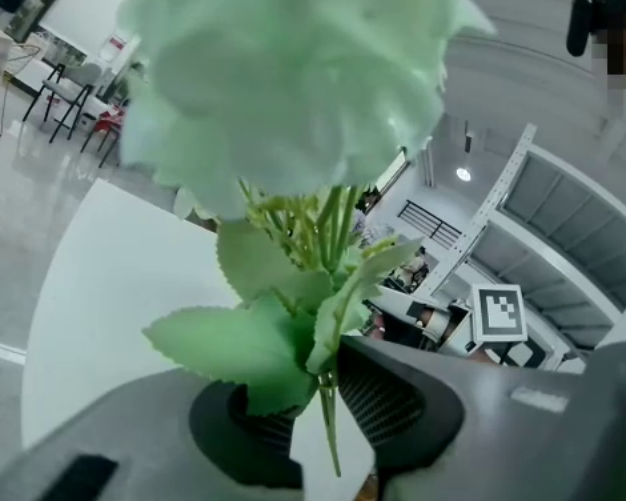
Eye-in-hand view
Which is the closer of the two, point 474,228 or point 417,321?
point 417,321

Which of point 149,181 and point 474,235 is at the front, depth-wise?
point 474,235

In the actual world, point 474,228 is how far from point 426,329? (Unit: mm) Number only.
464

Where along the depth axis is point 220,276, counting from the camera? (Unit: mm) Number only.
291

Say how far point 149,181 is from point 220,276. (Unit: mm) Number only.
2678

